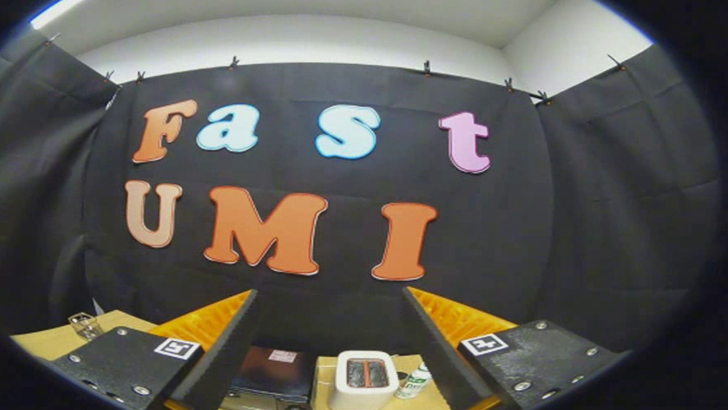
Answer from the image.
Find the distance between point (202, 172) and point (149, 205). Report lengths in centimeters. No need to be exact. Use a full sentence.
The distance of point (202, 172) from point (149, 205) is about 25cm.
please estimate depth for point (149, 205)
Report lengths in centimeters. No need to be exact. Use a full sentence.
Measured from the camera, point (149, 205) is 71cm away.
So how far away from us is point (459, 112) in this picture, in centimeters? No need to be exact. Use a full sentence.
Point (459, 112) lies at roughly 84cm from the camera.
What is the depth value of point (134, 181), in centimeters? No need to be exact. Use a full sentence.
In camera coordinates, point (134, 181) has a depth of 71cm.
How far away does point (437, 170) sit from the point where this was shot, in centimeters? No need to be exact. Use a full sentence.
The camera is separated from point (437, 170) by 80cm.
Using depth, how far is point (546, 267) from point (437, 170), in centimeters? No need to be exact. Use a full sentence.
The actual distance between point (546, 267) and point (437, 170) is close to 62cm.
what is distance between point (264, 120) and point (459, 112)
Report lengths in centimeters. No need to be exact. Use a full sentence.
The direct distance between point (264, 120) and point (459, 112) works out to 65cm.
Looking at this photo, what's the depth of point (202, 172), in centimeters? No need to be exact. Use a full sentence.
The distance between the lens and point (202, 172) is 74cm.
